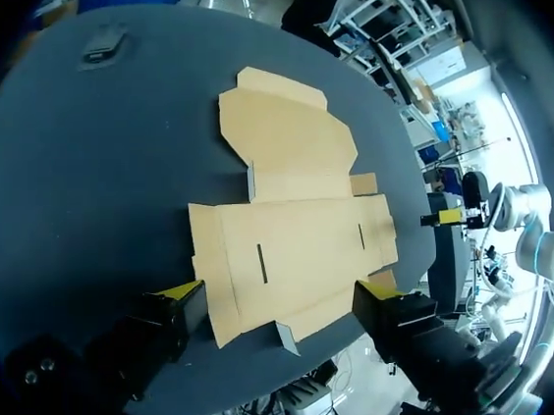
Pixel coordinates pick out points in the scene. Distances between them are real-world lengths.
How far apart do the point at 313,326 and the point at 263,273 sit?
0.106 m

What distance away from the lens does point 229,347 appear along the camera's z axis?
180 mm

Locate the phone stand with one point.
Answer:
(104, 44)

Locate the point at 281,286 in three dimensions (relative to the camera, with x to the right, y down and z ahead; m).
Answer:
(0.005, 0.094, 0.232)

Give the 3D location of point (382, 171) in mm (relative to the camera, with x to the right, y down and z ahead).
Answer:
(247, -87, 437)

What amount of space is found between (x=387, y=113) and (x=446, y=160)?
12.493 feet

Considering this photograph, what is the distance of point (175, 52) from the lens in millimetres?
221

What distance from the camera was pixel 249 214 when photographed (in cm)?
23.2

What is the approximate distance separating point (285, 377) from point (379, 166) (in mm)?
454

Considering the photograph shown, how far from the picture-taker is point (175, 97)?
8.31 inches

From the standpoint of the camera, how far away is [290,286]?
0.238 metres

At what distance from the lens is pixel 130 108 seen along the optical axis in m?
0.177

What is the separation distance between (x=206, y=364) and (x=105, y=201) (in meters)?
0.194

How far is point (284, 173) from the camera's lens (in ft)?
0.892

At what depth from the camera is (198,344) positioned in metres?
0.164

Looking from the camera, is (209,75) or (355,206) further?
(355,206)

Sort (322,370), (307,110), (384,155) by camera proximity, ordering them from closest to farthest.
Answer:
(307,110) → (384,155) → (322,370)

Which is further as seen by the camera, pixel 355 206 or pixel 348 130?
pixel 348 130
